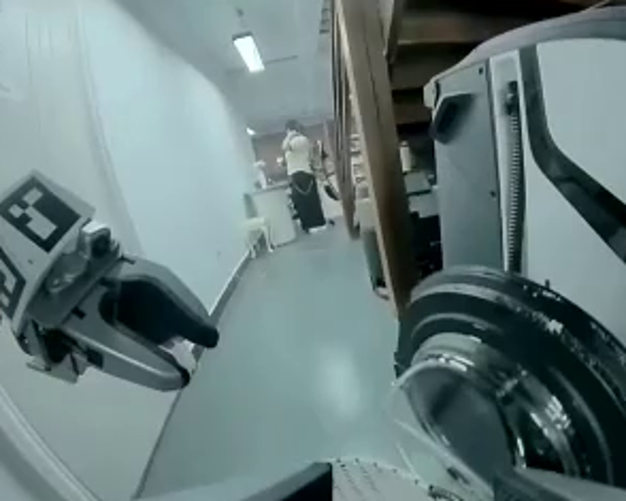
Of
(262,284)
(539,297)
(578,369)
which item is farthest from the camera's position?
(262,284)

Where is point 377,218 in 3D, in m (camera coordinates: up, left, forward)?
(0.159, -0.306, 1.551)

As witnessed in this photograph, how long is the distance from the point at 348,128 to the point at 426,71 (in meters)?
1.095

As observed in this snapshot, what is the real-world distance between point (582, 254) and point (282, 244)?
436.5cm

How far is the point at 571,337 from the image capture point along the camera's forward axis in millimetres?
227

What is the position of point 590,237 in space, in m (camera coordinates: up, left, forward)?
(0.039, -0.431, 0.391)

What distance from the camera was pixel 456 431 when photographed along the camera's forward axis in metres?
0.342

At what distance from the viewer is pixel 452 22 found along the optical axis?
1243 millimetres

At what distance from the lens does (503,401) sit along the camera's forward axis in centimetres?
27.3

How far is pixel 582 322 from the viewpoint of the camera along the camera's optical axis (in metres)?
0.226

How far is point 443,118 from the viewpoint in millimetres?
688

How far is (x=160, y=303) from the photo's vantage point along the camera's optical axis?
28.8 centimetres

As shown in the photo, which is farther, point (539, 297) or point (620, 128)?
point (620, 128)

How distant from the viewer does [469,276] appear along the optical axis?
35.8 cm

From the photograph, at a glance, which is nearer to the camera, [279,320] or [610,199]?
[610,199]

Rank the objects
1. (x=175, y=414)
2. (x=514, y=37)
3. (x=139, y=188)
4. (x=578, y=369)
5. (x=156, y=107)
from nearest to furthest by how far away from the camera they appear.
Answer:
1. (x=578, y=369)
2. (x=514, y=37)
3. (x=175, y=414)
4. (x=139, y=188)
5. (x=156, y=107)

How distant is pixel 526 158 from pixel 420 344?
38.5 cm

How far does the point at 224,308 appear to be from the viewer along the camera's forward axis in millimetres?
2834

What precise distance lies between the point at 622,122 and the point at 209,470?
1.582m

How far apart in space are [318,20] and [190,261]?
2.970 metres

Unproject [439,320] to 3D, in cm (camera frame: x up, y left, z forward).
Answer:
(-9.3, -16.8, 40.2)

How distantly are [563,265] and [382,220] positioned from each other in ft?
3.655
